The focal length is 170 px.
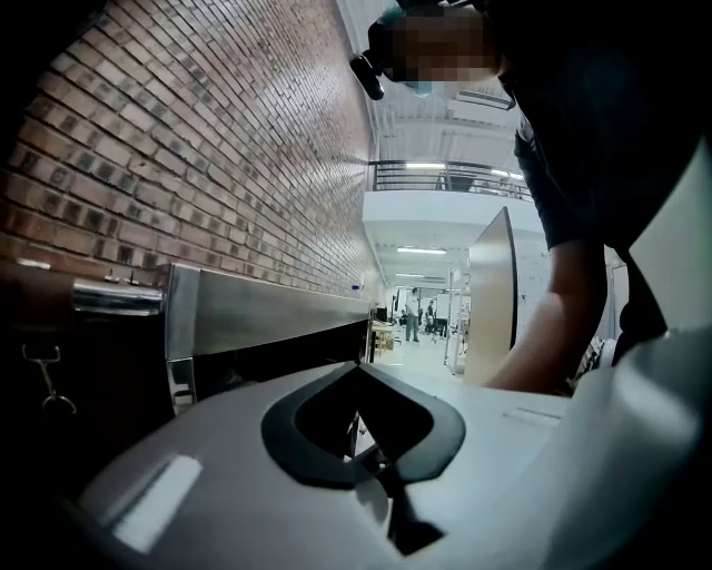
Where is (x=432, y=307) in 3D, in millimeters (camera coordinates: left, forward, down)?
(-2114, 4484, 686)

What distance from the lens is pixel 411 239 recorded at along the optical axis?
3.599 m

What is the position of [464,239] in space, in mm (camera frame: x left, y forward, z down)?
(-2242, 3114, -915)

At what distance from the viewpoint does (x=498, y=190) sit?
2.630m

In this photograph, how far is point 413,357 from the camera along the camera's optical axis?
358.9 cm

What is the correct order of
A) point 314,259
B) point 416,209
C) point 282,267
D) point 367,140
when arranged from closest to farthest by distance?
point 282,267, point 314,259, point 416,209, point 367,140

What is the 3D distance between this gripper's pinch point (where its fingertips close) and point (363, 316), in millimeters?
575

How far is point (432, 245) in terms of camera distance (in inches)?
148.00

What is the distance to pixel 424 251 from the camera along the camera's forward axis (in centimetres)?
407.3

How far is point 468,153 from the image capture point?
3.631 metres

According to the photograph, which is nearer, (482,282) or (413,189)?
(482,282)

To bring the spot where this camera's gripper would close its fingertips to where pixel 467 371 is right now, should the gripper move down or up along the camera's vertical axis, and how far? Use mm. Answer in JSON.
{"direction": "down", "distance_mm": 937}

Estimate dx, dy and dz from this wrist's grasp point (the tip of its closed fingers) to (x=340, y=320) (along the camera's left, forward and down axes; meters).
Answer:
(0.051, 0.330, 0.044)

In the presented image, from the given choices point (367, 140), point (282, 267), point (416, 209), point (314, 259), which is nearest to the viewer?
point (282, 267)

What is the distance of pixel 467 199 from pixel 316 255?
2866mm

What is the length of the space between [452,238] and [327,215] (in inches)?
111.63

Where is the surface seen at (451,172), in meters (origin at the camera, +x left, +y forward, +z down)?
(-1.932, 2.825, -2.303)

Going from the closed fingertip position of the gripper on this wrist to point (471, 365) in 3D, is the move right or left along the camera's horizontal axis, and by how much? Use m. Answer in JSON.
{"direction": "right", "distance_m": 1.221}

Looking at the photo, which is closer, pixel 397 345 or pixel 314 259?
pixel 314 259

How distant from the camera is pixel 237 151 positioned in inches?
20.13

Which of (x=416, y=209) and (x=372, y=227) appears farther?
(x=372, y=227)

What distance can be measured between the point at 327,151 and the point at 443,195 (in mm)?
2248

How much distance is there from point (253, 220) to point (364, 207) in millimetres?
2561

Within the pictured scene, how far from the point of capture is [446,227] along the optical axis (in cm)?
276.3

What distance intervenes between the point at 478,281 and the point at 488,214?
180.1 cm

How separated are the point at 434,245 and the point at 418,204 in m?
1.340

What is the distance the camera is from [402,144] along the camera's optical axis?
387.0cm
